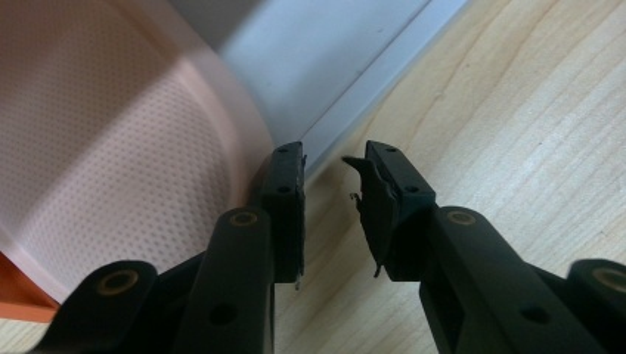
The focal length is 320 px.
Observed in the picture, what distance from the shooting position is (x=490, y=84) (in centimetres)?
12.0

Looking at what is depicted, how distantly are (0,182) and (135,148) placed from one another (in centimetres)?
5.0

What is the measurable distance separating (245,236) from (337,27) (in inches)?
3.48

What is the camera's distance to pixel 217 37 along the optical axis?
126mm

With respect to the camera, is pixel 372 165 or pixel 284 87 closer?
pixel 372 165

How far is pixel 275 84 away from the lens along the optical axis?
121 mm

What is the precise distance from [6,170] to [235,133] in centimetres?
8.2

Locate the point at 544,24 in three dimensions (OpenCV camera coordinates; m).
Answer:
(0.087, -0.058, 0.120)

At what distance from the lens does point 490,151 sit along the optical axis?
0.119 metres

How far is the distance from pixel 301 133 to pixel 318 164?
0.043ft

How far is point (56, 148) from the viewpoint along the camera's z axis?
10.8cm

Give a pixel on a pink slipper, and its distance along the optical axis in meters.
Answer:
[111,139], 0.107 meters

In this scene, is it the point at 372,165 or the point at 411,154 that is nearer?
the point at 372,165

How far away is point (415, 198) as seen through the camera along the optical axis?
76mm

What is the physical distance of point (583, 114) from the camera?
11.7 cm

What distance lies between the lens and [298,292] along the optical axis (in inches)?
4.76

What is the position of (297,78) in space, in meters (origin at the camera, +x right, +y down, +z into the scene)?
(-0.006, -0.037, 0.120)
